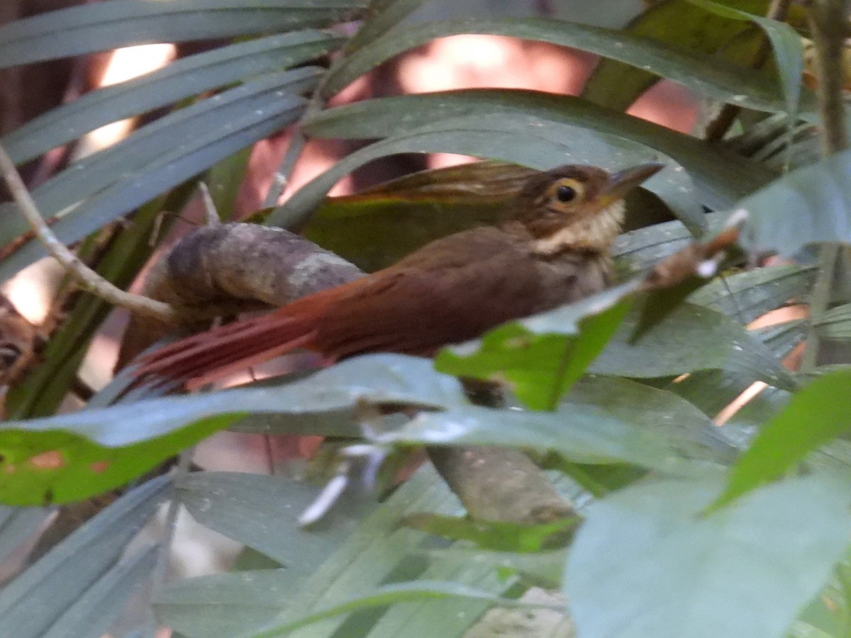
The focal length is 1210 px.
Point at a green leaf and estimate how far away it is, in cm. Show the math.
Pixel: (592, 42)
Edges: (350, 55), (810, 103)
Size in pixels = √((810 − 350)² + (103 − 55)²) = 462 px
Real size ≈ 15.8 cm
Depth = focal length × real size ÷ size in pixels = 1210 × 15.8 ÷ 462 = 41.4 cm
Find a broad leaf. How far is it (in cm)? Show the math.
Pixel: (546, 106)
Edges: (311, 116), (771, 171)
Size in pixels = √((771 − 311)² + (171 − 116)²) = 463 px
Real size ≈ 16.0 cm
Depth = focal length × real size ÷ size in pixels = 1210 × 16.0 ÷ 463 = 41.8 cm
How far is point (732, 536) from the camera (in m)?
0.21
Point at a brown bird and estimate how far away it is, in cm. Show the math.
Pixel: (437, 286)
Edges: (140, 380), (659, 167)
Size in pixels = √((659 − 140)² + (380 − 167)²) = 561 px
Real size ≈ 17.8 cm
Depth = focal length × real size ÷ size in pixels = 1210 × 17.8 ÷ 561 = 38.4 cm
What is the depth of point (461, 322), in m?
0.38
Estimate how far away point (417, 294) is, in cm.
37.6
